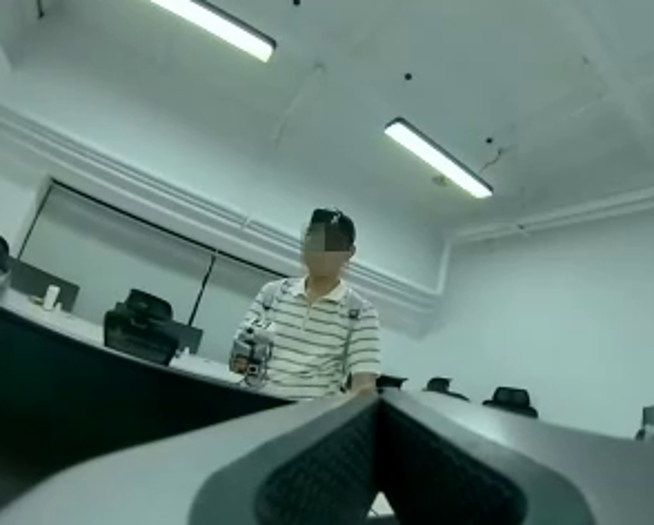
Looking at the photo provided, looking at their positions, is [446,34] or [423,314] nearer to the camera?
[446,34]

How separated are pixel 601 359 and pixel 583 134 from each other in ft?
6.64

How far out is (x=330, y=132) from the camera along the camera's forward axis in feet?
11.23

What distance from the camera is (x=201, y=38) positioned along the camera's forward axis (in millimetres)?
2644

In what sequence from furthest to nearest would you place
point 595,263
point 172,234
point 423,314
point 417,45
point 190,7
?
point 423,314, point 172,234, point 595,263, point 417,45, point 190,7

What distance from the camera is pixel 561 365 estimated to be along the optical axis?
102.33 inches

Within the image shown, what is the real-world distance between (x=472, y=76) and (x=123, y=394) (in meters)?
2.90

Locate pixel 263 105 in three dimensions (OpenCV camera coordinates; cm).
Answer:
(-69.9, -163.2, 330.5)

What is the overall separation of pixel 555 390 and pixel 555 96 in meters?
2.59

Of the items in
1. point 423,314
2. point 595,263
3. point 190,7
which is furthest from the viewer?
point 423,314

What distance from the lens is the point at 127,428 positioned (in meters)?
0.23

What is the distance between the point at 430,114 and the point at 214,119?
218.5 centimetres

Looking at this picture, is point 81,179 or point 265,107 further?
point 265,107

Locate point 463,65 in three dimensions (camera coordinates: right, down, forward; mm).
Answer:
(1045, -1537, 2208)

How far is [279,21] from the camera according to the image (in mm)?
2299

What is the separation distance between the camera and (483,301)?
11.763 ft

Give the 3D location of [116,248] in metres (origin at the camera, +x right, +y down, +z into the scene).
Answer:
(-2.031, -0.103, 3.047)

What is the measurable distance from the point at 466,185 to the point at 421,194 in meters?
1.36

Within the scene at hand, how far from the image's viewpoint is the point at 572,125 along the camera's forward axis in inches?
91.11

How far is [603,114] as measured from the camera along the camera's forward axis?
2058mm

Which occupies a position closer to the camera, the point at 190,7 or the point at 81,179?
the point at 190,7

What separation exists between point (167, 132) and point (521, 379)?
4.24 meters

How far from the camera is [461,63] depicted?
2195mm
